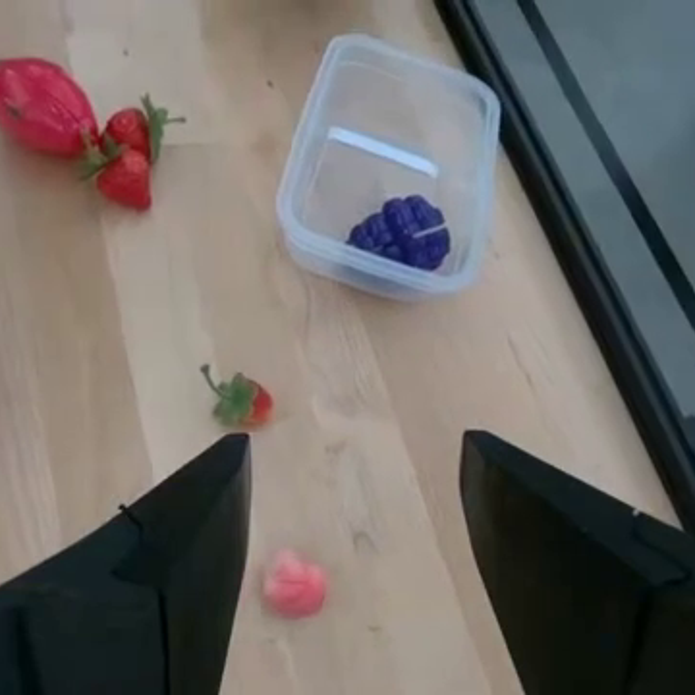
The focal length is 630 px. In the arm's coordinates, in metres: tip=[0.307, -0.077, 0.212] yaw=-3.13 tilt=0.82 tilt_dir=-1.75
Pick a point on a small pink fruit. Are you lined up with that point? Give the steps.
Small pink fruit: pixel (292, 582)
Spot straight below the gripper: (227, 581)
Offset right in the image ~ 0.029 m
Offset up in the image ~ -0.001 m
Image right, in the arm's axes = (cos(yaw), sin(yaw)) = (cos(-3.13), sin(-3.13)) = (-1.000, -0.012)
Image up, in the arm's axes = (-sin(yaw), cos(yaw)) = (0.012, -1.000)
Move = offset right * image right + offset up * image up = 0.029 * (-1.000, -0.012) + (-0.001) * (0.012, -1.000) = (-0.029, 0.001) m
New position = tip + move = (0.307, -0.077) + (-0.029, 0.001) = (0.278, -0.076) m
Length of the move = sqrt((-0.029)**2 + 0.001**2) = 0.029 m
Lined up (within 0.02 m)? 0.029 >= 0.02, so no
